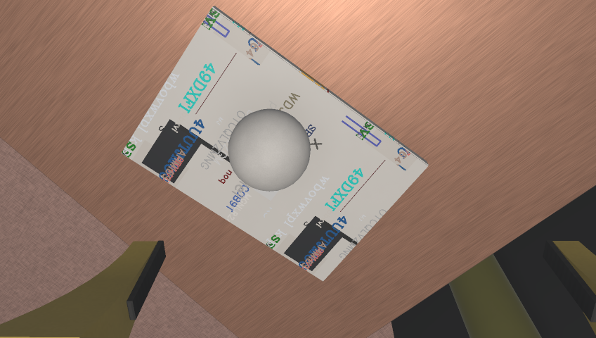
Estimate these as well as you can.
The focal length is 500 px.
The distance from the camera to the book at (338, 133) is 466mm.
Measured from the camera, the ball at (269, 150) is 401mm away.
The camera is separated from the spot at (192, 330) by 1372mm.
